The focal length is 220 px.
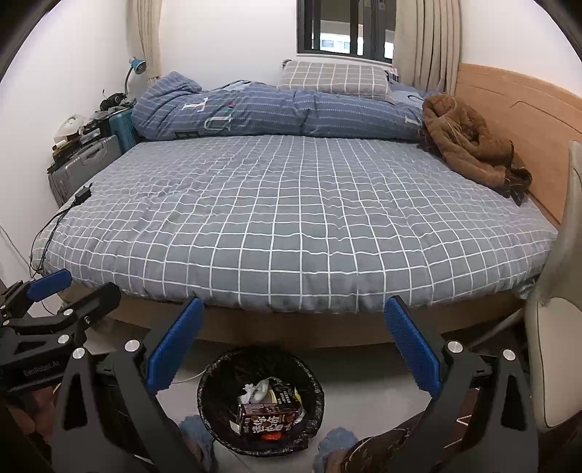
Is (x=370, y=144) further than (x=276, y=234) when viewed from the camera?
Yes

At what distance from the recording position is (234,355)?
0.471m

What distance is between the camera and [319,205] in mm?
480

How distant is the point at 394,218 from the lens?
453 mm

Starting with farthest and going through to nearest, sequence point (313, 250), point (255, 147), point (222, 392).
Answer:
point (255, 147) → point (222, 392) → point (313, 250)

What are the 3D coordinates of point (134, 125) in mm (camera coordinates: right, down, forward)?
(-960, -662, 944)

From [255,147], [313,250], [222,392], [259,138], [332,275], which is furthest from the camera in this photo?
[259,138]

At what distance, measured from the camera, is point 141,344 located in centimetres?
6.2

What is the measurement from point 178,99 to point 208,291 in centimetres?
119.4

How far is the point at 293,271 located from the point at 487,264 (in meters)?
0.403

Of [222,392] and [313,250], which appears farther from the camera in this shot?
[222,392]

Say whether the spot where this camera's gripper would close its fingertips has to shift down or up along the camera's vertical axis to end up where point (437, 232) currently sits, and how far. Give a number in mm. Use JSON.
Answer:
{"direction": "up", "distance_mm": 47}

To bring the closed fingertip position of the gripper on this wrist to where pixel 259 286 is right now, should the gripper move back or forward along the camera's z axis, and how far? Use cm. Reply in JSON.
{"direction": "forward", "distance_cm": 20.9}

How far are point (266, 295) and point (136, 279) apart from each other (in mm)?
260

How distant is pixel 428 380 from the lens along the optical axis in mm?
58

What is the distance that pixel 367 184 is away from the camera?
0.571m

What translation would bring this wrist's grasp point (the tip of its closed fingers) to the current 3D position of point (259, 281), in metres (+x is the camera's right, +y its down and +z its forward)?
(-0.057, 0.032, 0.210)

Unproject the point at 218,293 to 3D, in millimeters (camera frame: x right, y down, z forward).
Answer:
(-126, 91, 340)

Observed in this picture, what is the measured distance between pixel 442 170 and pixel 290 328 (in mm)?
778

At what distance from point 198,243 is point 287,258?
0.539 ft

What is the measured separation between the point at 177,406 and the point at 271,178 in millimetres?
814

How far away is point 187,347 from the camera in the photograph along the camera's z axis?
0.085 metres

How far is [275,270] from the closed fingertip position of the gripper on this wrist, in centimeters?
22.0

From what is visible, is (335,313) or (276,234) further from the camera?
(276,234)

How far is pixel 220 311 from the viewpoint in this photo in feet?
1.300

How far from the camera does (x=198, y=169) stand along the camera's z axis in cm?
65.8

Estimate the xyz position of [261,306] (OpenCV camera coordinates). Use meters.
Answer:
(-0.055, 0.111, 0.341)
